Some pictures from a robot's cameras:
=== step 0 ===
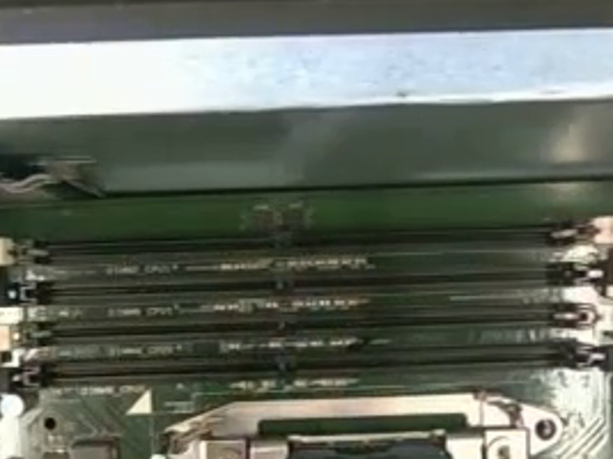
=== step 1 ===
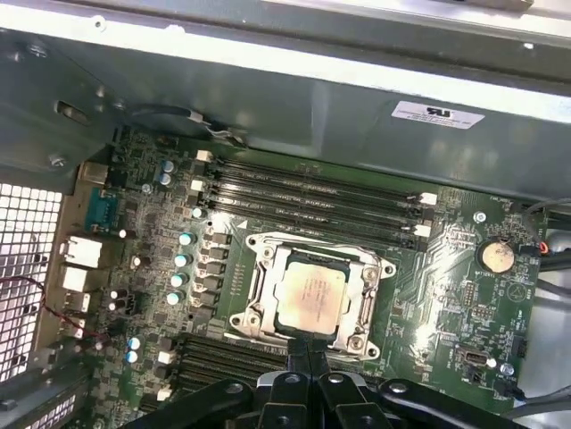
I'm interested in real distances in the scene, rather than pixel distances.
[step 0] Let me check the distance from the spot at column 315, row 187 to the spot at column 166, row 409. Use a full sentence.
distance from the spot at column 315, row 187 to the spot at column 166, row 409 is roughly 0.068 m
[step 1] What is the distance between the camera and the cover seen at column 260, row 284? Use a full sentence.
Looking through the camera, the cover seen at column 260, row 284 is about 0.239 m away.
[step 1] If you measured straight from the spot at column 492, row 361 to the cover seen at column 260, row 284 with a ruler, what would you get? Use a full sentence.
From the spot at column 492, row 361 to the cover seen at column 260, row 284 it is 0.154 m.
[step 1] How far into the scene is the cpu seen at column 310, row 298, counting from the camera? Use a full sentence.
The cpu seen at column 310, row 298 appears at a camera distance of 0.232 m.
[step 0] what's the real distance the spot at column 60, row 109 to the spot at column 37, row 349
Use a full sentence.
A straight line from the spot at column 60, row 109 to the spot at column 37, row 349 would be 0.148 m long.
